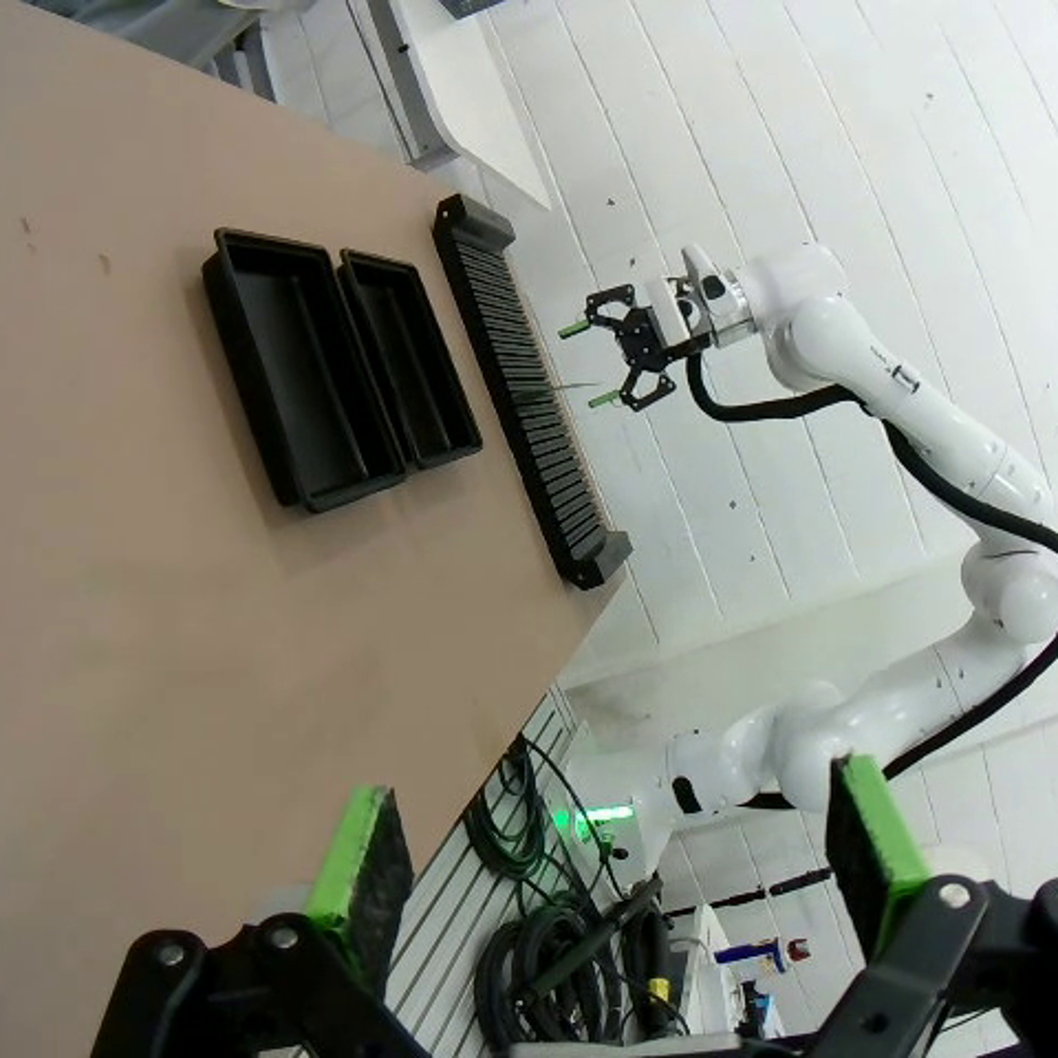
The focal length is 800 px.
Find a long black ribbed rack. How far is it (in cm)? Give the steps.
Position in the image: (472, 232)
Edge pixels: (458, 197), (602, 583)
Apparent size = √((602 − 458)² + (583 − 197)²) = 412 px
Physical size ≈ 47.2 cm
Distance = focal length × physical size ÷ apparent size = 800 × 47.2 ÷ 412 = 91.7 cm
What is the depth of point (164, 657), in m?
0.33
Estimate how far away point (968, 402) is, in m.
1.94
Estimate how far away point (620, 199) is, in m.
1.99
